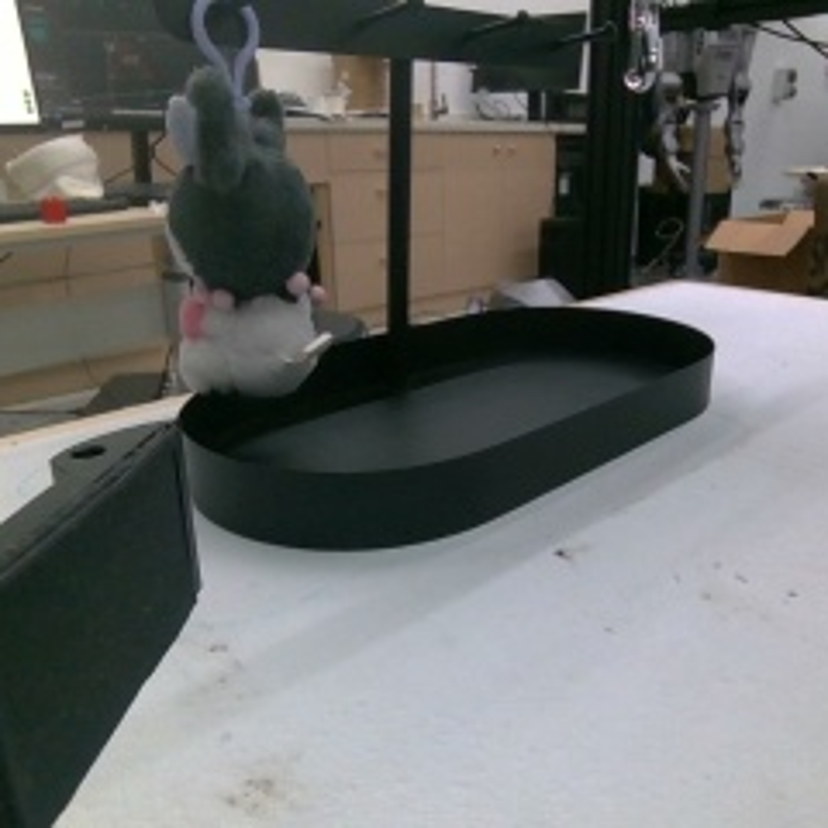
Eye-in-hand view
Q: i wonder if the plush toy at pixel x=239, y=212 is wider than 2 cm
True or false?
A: true
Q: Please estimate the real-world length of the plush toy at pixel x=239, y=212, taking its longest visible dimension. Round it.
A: I make the plush toy at pixel x=239, y=212 about 12 cm.
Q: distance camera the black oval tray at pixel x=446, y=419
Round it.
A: Approximately 38 cm.
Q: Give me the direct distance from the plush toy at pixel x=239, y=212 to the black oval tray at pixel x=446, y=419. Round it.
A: Roughly 15 cm in a straight line.
